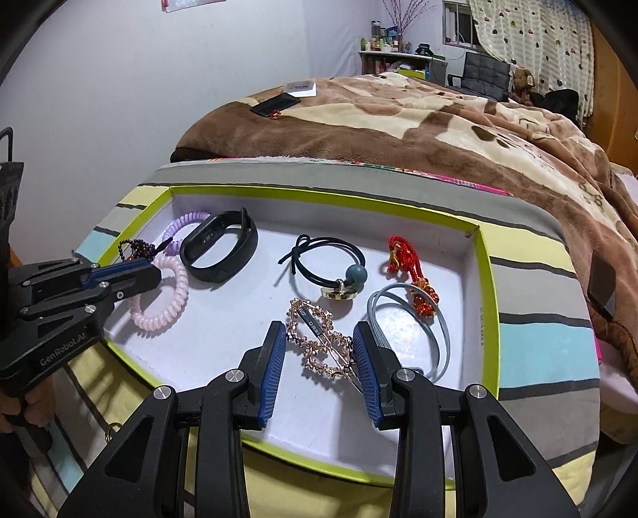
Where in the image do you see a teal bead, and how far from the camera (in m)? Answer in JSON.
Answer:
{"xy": [357, 274], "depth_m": 0.142}

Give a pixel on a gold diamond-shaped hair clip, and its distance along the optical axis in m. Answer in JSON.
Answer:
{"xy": [319, 339], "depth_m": 0.124}

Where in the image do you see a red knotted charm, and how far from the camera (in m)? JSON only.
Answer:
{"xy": [411, 271], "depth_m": 0.145}

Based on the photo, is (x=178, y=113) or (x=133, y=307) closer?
(x=133, y=307)

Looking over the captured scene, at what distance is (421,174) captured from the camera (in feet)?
0.76

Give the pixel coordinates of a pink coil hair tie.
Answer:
[170, 310]

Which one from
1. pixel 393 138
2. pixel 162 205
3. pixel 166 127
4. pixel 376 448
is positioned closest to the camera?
pixel 376 448

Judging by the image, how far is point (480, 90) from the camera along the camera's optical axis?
130.8 centimetres

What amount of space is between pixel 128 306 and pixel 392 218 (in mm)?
212

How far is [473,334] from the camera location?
112 millimetres

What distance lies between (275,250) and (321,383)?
10.0 cm

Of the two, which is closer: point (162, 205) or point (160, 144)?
point (162, 205)

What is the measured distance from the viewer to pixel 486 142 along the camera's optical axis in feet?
1.46

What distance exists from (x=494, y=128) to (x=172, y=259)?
881mm

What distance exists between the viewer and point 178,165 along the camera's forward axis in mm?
321

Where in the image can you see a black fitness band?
[219,247]

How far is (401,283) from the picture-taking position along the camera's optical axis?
13.8 centimetres

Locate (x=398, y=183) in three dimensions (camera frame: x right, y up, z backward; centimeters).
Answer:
(7.9, 8.2, -22.1)

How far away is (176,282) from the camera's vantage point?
0.15m

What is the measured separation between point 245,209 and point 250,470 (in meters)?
0.18

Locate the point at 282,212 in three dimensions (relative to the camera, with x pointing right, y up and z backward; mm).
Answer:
(-27, 42, -184)

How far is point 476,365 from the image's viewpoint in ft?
0.31
